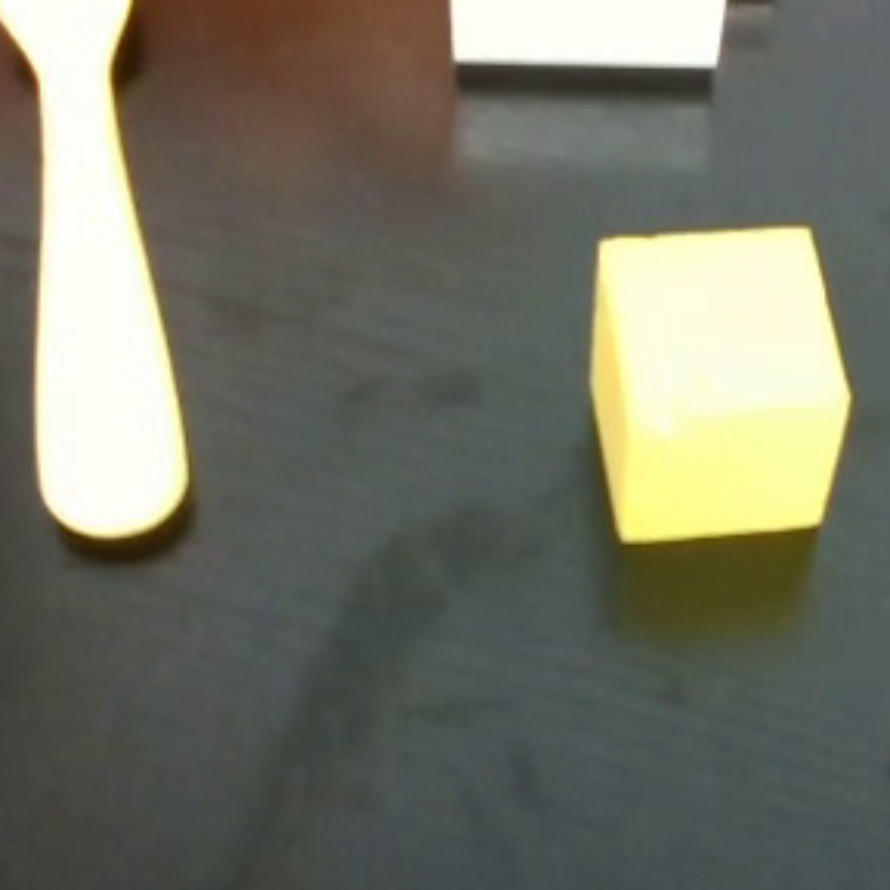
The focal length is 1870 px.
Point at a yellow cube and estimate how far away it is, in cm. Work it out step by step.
Location: (715, 369)
Opposite edges: (707, 234), (732, 533)
Apparent span = √((732 - 707)² + (533 - 234)²) = 300 px
Physical span ≈ 5.0 cm
Distance = focal length · physical span / apparent span = 1870 · 5.0 / 300 = 31.2 cm
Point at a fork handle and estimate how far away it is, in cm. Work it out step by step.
Location: (106, 384)
Opposite edges: (40, 311), (157, 306)
Apparent span = √((157 - 40)² + (311 - 306)²) = 117 px
Physical span ≈ 1.9 cm
Distance = focal length · physical span / apparent span = 1870 · 1.9 / 117 = 30.4 cm
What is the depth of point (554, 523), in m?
0.32
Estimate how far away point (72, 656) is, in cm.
29.5
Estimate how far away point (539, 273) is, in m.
0.35
